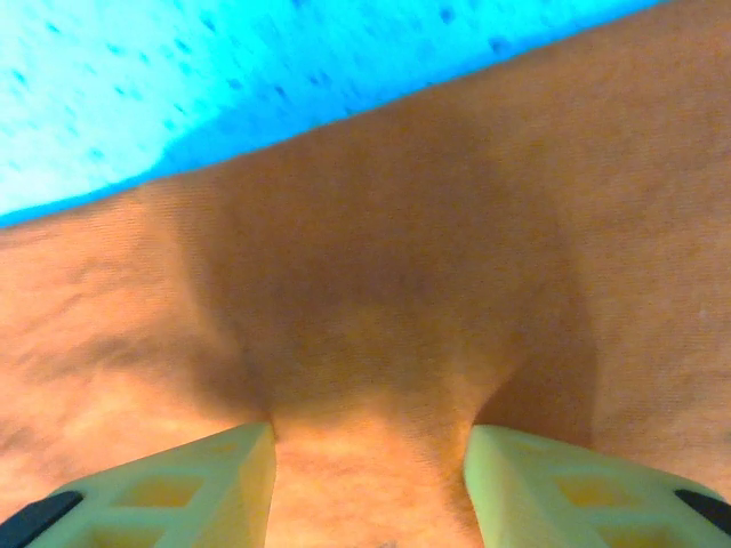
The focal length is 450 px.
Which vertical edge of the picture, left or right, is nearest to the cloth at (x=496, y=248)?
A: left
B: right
B
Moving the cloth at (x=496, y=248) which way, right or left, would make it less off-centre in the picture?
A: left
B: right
A
